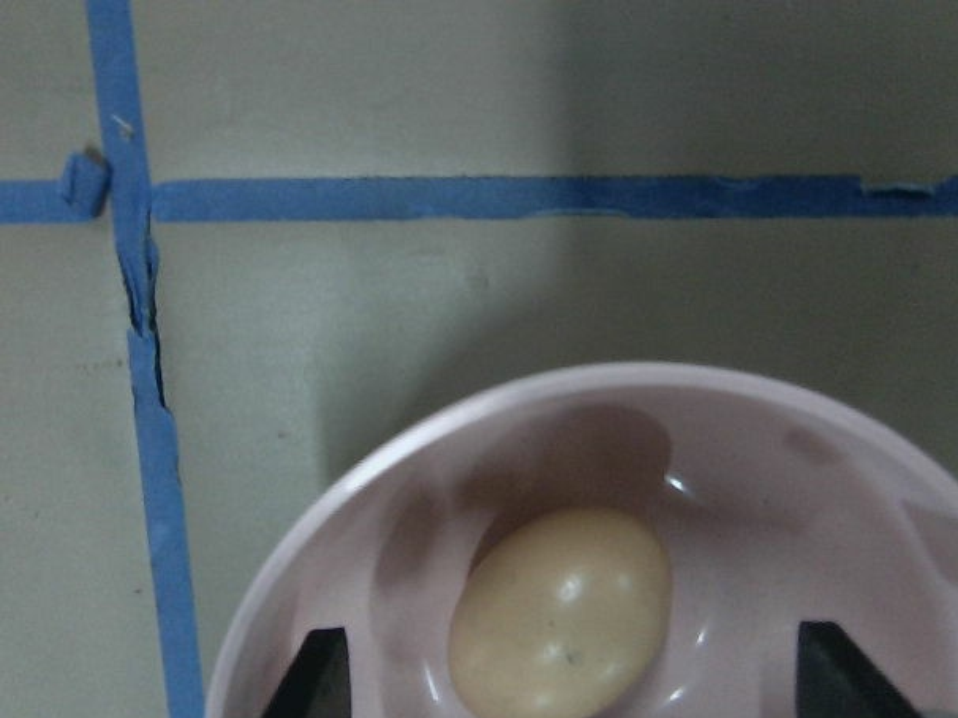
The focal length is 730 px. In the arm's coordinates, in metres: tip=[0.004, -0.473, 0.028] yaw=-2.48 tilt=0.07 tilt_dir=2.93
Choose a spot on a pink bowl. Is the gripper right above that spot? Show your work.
Pink bowl: pixel (795, 513)
Spot straight below the gripper: (566, 642)
Offset right in the image ~ 0.057 m
Offset up in the image ~ 0.021 m
Image right, in the arm's axes = (cos(yaw), sin(yaw)) = (cos(-2.48), sin(-2.48)) = (-0.789, -0.614)
Image up, in the arm's axes = (-sin(yaw), cos(yaw)) = (0.614, -0.789)
Move = offset right * image right + offset up * image up = 0.057 * (-0.789, -0.614) + 0.021 * (0.614, -0.789) = (-0.032, -0.052) m
New position = tip + move = (0.004, -0.473) + (-0.032, -0.052) = (-0.028, -0.525) m
Distance to move = sqrt((-0.032)**2 + (-0.052)**2) = 0.061 m
Lined up (within 0.02 m)? 0.061 >= 0.02, so no
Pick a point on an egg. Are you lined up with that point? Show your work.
Egg: pixel (563, 609)
Spot straight below the gripper: (566, 642)
Offset right in the image ~ 0.000 m
Offset up in the image ~ 0.006 m
Image right, in the arm's axes = (cos(yaw), sin(yaw)) = (cos(-2.48), sin(-2.48)) = (-0.789, -0.614)
Image up, in the arm's axes = (-sin(yaw), cos(yaw)) = (0.614, -0.789)
Move = offset right * image right + offset up * image up = 0.000 * (-0.789, -0.614) + 0.006 * (0.614, -0.789) = (0.004, -0.005) m
New position = tip + move = (0.004, -0.473) + (0.004, -0.005) = (0.008, -0.478) m
Distance to move = sqrt(0.004**2 + (-0.005)**2) = 0.006 m
Lined up (within 0.02 m)? 0.006 < 0.02, so yes
